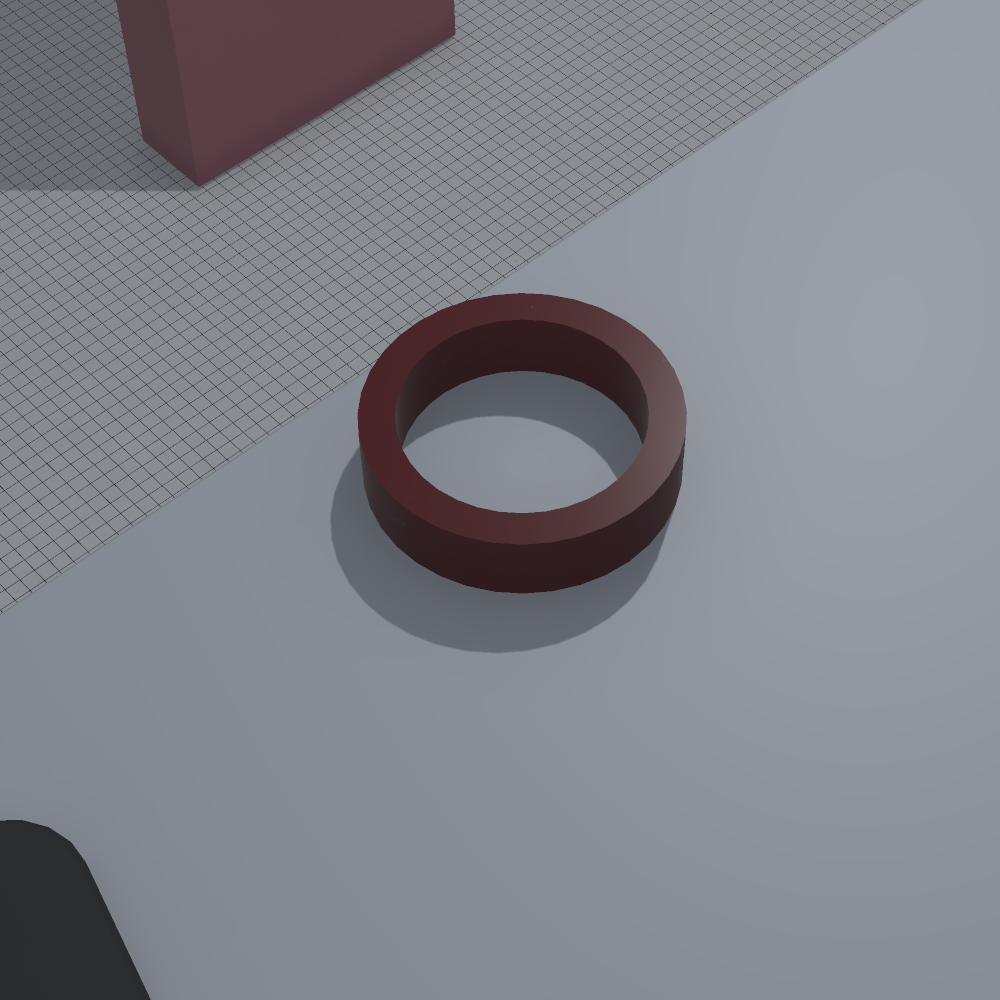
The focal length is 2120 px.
farthest of the spot at pixel (439, 291) and the spot at pixel (411, 534): spot at pixel (439, 291)
farther one between the spot at pixel (446, 300) and the spot at pixel (544, 309): spot at pixel (446, 300)
farther from viewpoint the spot at pixel (664, 370) vs the spot at pixel (10, 503): spot at pixel (10, 503)
the spot at pixel (30, 679) distance from viewpoint (centimetres): 60.8
distance from the spot at pixel (439, 291) to the spot at pixel (10, 503) (centimetres): 34.7
